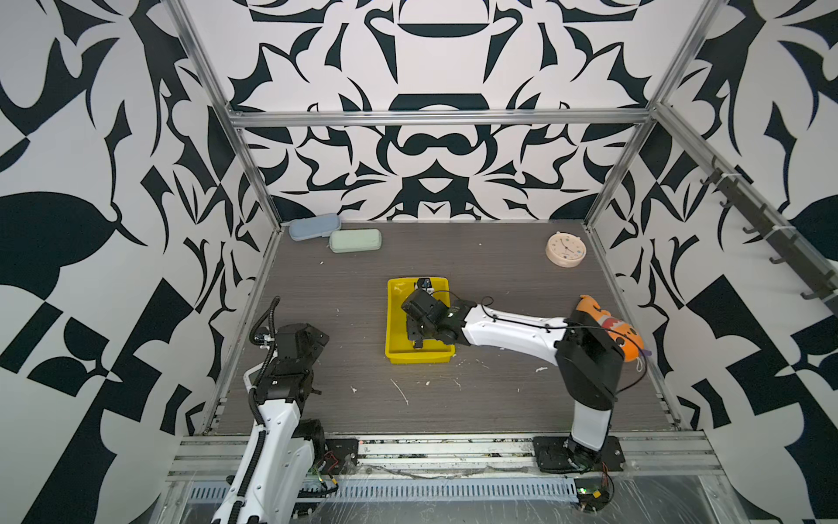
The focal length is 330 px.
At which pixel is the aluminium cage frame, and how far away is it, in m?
(645, 116), 0.944 m
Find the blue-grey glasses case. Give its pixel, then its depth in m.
(300, 229), 1.183 m
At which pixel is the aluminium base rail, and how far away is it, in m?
(194, 459), 0.767 m
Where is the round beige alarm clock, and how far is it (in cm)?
(563, 249), 112.4 cm
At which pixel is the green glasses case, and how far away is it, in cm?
(361, 239), 114.5 cm
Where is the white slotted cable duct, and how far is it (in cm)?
(505, 490), 71.4 cm
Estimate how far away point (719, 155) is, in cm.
74.2
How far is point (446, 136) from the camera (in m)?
1.019
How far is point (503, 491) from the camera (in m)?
0.714
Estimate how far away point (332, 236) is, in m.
1.152
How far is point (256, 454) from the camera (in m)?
0.479
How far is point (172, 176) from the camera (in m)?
0.761
